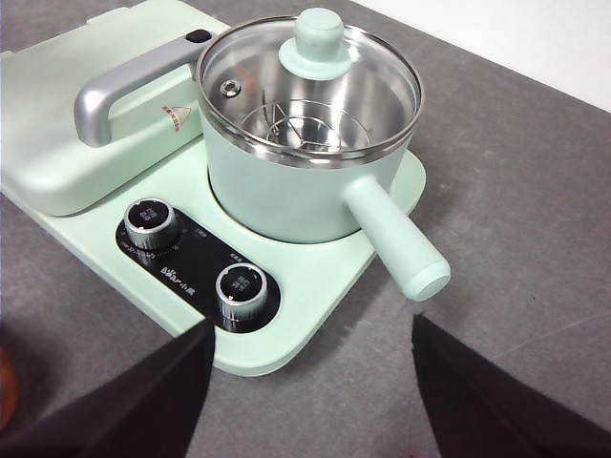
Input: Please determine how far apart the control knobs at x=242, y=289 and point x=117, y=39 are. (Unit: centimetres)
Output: 29 centimetres
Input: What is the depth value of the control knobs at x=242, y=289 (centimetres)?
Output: 28 centimetres
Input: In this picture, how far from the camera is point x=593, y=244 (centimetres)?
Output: 43 centimetres
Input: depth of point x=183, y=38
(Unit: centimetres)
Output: 34 centimetres
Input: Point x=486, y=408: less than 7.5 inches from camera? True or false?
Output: true
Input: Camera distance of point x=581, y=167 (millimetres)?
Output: 506 millimetres
